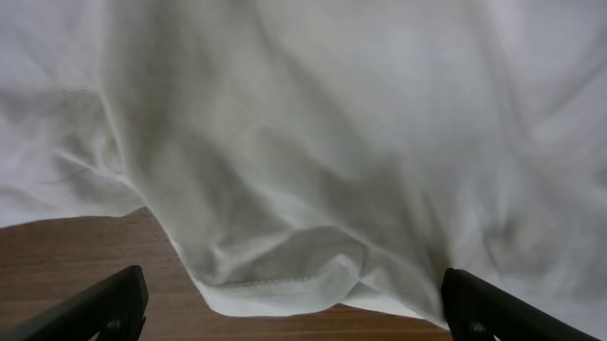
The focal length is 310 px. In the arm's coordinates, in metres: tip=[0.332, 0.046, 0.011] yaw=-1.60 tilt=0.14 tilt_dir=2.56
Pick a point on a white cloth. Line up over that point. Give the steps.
White cloth: pixel (353, 142)
Going straight down, the gripper lands at: (304, 234)
Gap right in the picture ≈ 0.015 m
Gap up in the picture ≈ 0.032 m
Picture right, in the arm's axes = (cos(yaw), sin(yaw)) = (cos(-1.60), sin(-1.60)) = (-0.029, -1.000)
Picture up, in the arm's axes = (-sin(yaw), cos(yaw)) = (1.000, -0.029)
Move = gap right * picture right + gap up * picture up = 0.015 * (-0.029, -1.000) + 0.032 * (1.000, -0.029) = (0.032, -0.016) m
Goal = tip + move = (0.332, 0.046) + (0.032, -0.016) = (0.364, 0.030) m
Length of the move = sqrt(0.032^2 + (-0.016)^2) = 0.036 m
Lined up before the move (within 0.02 m)? 0.036 >= 0.02, so no
